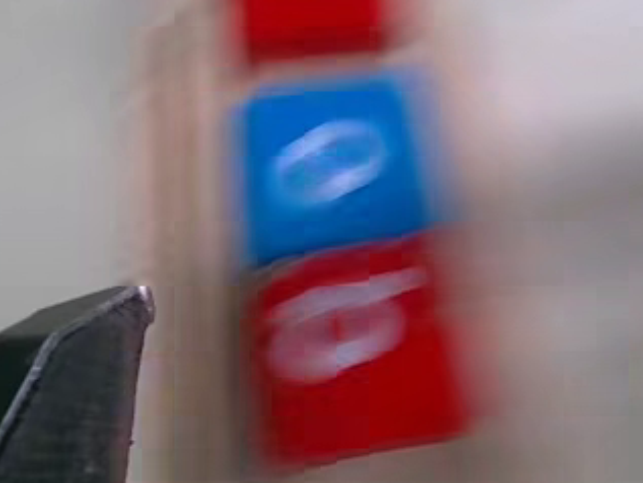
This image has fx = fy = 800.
1. What distance separates pixel [396, 33] from the camera?
1. 6.9 centimetres
2. 14.3 centimetres
3. 3.3 centimetres
2
2. Please tell me the depth of pixel [384, 394] as seen from the camera.
1. 6.7 centimetres
2. 4.0 centimetres
3. 11.1 centimetres
4. 18.4 centimetres
3
3. What distance separates pixel [216, 96] from the camera?
1. 14.0 centimetres
2. 64.6 centimetres
3. 30.1 centimetres
4. 138.8 centimetres
1
4. Along the viewing direction, how far away is pixel [244, 100]?
1. 13.6 centimetres
2. 21.1 centimetres
3. 32.7 centimetres
4. 50.7 centimetres
1
5. What distance is pixel [9, 348] from the camera at?
1. 4.7 centimetres
2. 7.4 centimetres
2
6. What's the z-distance of pixel [110, 321] from the camera?
1. 9.0 centimetres
2. 4.3 centimetres
3. 18.7 centimetres
1
7. Checking: how far is pixel [422, 33] from my camera right now?
1. 14.3 centimetres
2. 25.6 centimetres
3. 8.0 centimetres
1
